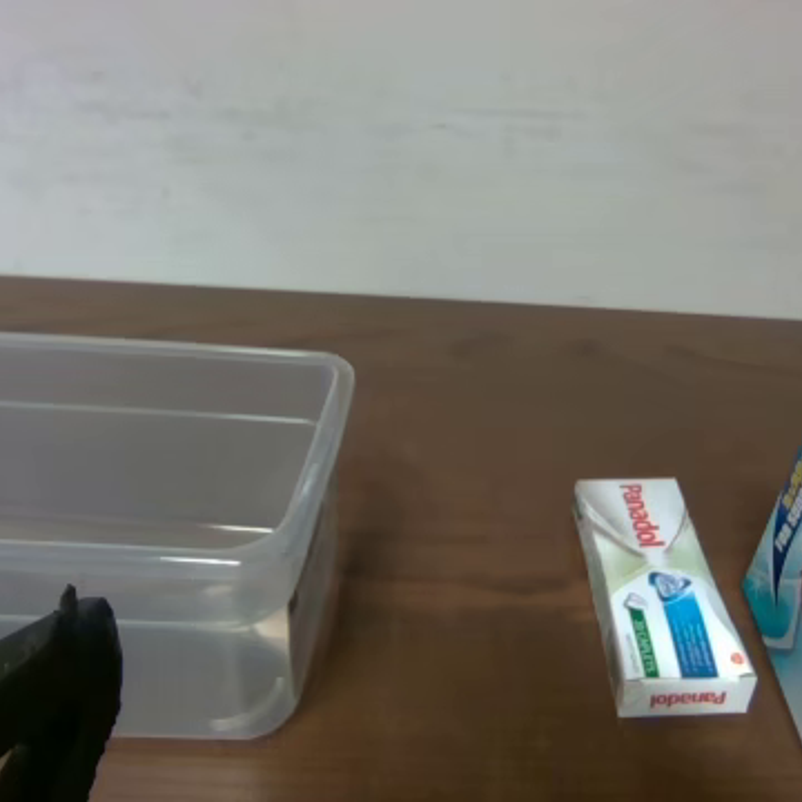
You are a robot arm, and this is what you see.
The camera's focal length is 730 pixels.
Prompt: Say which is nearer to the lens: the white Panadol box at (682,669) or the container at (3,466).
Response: The nearer one is the white Panadol box.

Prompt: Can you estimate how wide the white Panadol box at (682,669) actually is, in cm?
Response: I'd estimate 5.0 cm.

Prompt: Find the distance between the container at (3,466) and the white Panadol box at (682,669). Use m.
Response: Close to 0.316 m.

